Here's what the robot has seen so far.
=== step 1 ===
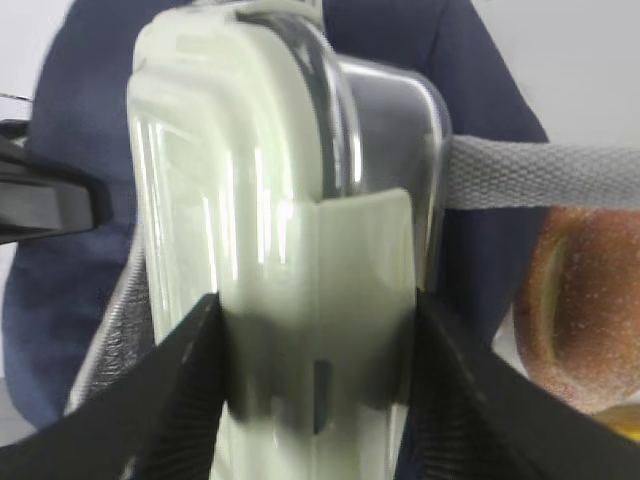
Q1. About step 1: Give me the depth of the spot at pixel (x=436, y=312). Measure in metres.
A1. 0.103 m

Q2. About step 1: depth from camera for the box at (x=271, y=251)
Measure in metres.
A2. 0.094 m

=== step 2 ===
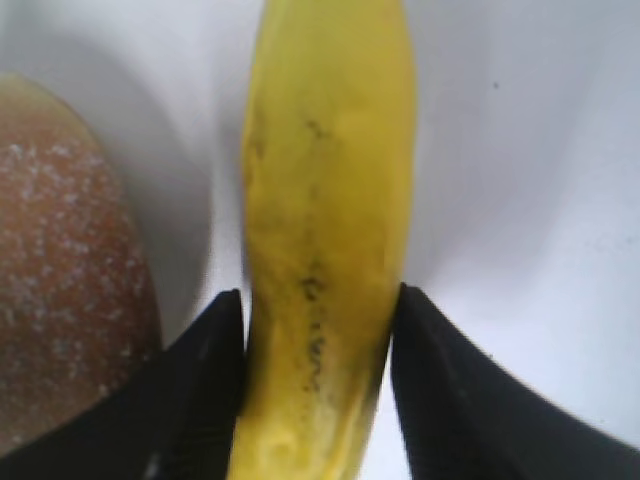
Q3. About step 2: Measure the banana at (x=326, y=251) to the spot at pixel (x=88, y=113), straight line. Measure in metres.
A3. 0.081 m

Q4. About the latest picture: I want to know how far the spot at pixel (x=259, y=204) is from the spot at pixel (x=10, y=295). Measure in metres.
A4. 0.050 m

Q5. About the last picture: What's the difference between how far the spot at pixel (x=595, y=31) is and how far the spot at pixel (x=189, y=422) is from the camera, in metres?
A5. 0.043 m

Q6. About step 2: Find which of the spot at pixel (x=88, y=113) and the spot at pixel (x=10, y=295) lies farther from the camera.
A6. the spot at pixel (x=88, y=113)

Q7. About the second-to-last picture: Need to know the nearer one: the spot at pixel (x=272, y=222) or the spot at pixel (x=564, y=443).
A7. the spot at pixel (x=564, y=443)

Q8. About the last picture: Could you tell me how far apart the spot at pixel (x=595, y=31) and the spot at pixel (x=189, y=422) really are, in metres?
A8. 0.117 m

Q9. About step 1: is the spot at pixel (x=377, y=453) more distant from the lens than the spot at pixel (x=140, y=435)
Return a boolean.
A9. true

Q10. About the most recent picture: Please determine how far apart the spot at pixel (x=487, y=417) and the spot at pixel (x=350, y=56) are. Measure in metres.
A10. 0.066 m

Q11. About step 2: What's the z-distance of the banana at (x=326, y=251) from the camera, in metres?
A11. 0.097 m

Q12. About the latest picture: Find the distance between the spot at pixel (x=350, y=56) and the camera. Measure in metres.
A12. 0.093 m

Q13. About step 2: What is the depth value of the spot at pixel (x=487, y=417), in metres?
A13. 0.069 m

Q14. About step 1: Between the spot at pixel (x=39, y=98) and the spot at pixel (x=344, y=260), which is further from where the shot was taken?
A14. the spot at pixel (x=39, y=98)

